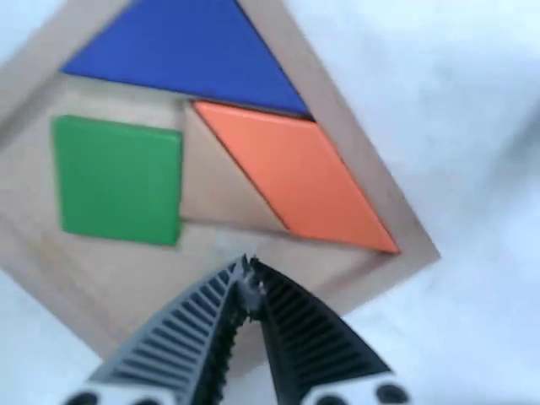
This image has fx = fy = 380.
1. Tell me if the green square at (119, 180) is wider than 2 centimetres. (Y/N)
Y
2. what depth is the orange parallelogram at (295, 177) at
Around 11.2 centimetres
